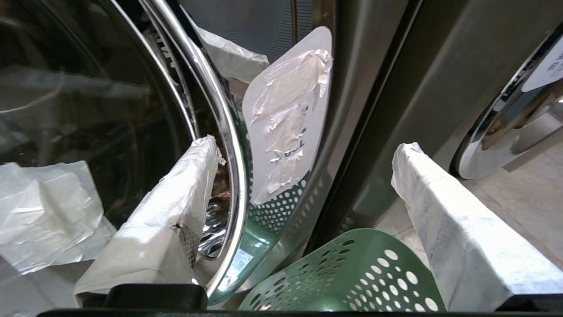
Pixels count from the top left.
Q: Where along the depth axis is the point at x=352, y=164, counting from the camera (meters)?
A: about 0.316 m
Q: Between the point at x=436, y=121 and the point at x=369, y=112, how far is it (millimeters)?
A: about 69 mm
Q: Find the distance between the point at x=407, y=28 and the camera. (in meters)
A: about 0.198 m
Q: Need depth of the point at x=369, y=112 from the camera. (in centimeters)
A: about 25.8 cm
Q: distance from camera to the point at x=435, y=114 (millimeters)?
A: about 261 mm
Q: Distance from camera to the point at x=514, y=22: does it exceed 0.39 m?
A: no
